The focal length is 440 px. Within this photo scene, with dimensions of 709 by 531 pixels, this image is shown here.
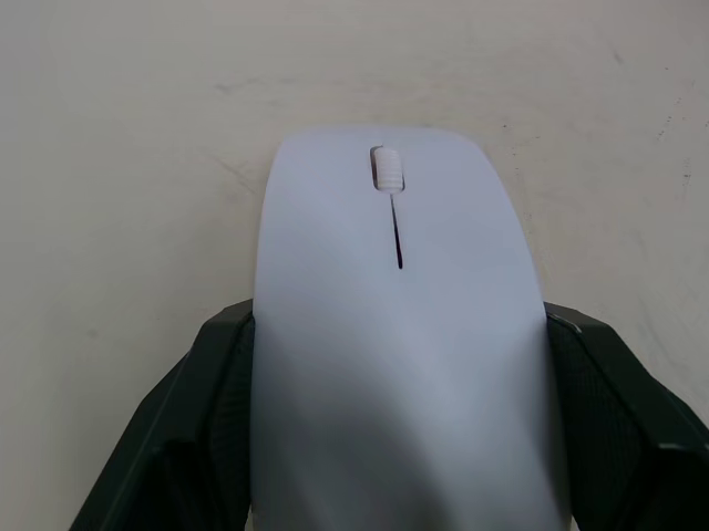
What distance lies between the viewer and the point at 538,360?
0.081 metres

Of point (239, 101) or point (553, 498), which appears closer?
point (553, 498)

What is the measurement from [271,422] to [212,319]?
2.2 centimetres

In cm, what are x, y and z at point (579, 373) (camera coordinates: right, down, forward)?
(3.8, 1.9, 7.4)

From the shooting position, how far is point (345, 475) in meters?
0.072

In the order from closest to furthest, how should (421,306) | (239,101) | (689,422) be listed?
(689,422), (421,306), (239,101)

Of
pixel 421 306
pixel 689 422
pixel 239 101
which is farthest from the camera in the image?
pixel 239 101

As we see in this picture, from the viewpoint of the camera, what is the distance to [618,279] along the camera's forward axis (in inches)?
4.59

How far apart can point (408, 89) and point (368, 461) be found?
124mm

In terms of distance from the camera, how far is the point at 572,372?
0.076 m

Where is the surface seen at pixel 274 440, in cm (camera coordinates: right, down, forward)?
(-1.4, 3.1, 7.6)

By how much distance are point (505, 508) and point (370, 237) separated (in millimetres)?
53

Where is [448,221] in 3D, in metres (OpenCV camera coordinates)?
(0.020, -0.009, 0.095)

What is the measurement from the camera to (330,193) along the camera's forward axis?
9.5cm

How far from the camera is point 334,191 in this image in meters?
0.095

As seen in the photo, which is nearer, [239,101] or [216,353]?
[216,353]

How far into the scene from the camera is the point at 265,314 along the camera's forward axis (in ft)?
0.270

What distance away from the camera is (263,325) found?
3.21 inches

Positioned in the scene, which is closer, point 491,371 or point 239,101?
point 491,371

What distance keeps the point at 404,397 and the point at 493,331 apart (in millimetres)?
22

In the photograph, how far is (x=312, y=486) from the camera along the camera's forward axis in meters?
0.072

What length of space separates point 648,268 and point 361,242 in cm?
8.6
